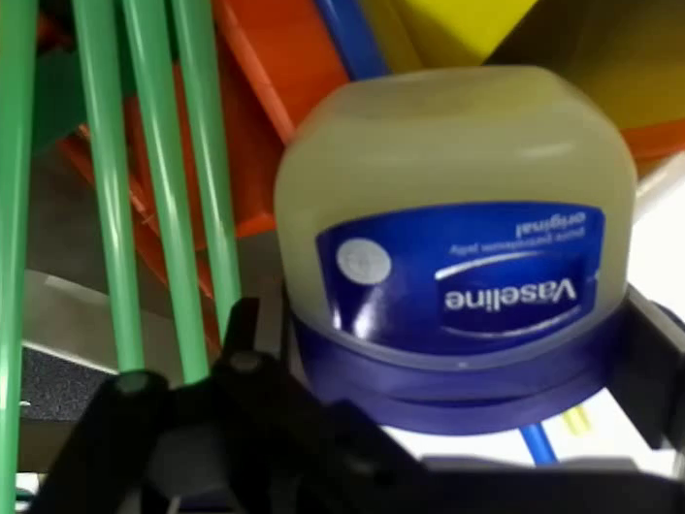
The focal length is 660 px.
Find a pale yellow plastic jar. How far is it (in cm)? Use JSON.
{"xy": [454, 162], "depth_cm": 12.0}
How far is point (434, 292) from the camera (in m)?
0.12
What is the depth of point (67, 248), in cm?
21.5
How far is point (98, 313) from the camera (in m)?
0.21
